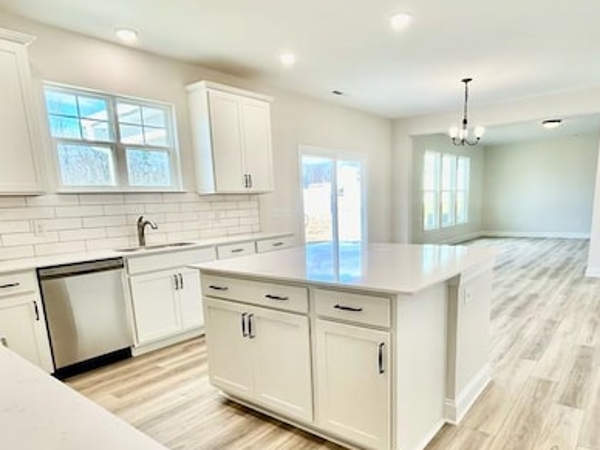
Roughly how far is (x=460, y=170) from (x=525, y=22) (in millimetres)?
6949

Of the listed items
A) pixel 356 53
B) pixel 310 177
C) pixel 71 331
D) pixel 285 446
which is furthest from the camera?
pixel 310 177

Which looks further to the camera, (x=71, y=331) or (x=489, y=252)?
(x=71, y=331)

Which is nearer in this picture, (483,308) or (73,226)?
(483,308)

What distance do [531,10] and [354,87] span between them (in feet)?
7.82

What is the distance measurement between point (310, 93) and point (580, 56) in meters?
3.11

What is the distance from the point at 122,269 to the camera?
3261 millimetres

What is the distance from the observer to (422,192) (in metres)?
8.19

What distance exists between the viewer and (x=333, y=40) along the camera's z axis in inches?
153

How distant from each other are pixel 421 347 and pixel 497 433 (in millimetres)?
740

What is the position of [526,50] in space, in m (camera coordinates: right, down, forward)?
(2.25, -1.68, 4.17)

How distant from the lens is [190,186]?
428 centimetres

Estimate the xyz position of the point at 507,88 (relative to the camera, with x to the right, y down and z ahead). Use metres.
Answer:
(2.81, -1.77, 5.61)

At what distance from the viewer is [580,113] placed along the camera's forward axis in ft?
18.6

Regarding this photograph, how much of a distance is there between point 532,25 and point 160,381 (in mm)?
4160

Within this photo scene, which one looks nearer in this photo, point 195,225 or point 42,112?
point 42,112

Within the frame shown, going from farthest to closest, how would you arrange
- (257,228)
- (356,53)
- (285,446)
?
(257,228) > (356,53) > (285,446)

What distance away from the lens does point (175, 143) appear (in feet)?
13.6

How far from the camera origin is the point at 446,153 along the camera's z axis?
937 cm

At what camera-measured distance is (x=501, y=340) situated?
129 inches

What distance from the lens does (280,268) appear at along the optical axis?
2.19 meters

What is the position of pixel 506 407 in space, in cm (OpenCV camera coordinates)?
(124, 110, 223)

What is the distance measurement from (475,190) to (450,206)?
195 centimetres
